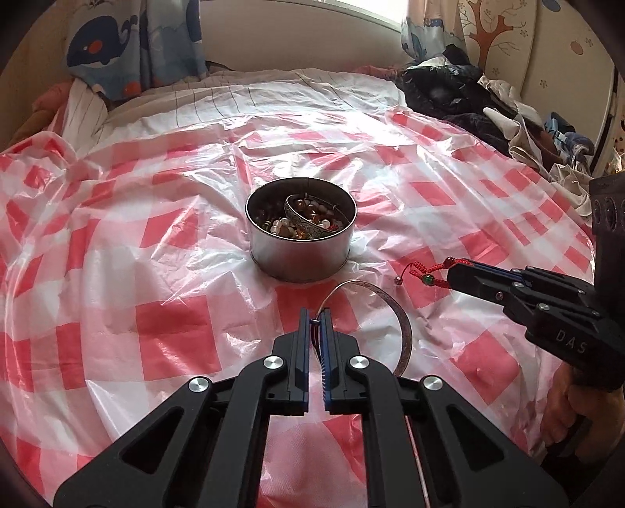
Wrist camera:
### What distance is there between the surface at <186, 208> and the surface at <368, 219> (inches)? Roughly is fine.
8

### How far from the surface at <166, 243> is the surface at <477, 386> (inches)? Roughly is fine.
11

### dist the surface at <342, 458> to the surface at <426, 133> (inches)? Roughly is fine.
25

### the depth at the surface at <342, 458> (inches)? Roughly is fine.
4

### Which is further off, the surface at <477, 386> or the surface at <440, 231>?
surface at <440, 231>

